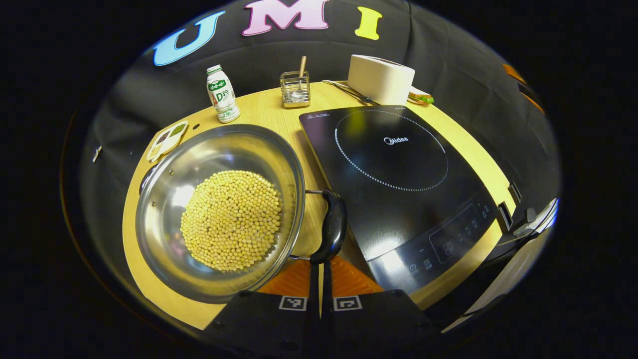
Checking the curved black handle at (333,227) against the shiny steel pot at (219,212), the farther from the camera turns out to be the shiny steel pot.
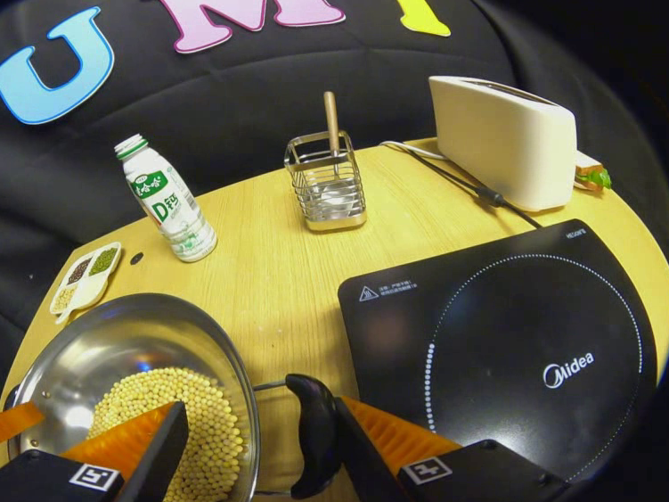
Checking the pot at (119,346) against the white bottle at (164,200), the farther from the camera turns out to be the white bottle.
